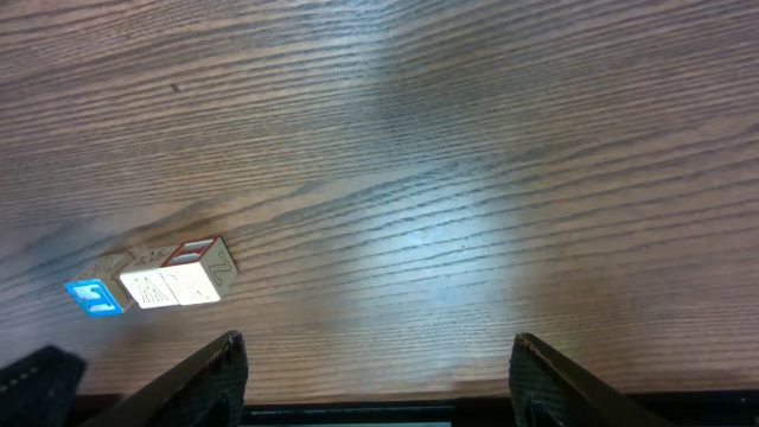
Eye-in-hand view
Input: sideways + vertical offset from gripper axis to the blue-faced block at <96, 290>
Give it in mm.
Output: It's 187mm to the left and 81mm down in the gripper's frame.
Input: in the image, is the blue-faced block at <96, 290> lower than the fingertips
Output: No.
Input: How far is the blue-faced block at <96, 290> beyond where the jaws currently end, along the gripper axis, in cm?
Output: Still 13.6cm.
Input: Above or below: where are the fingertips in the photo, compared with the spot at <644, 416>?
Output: The fingertips appear above the spot at <644, 416> in the photo.
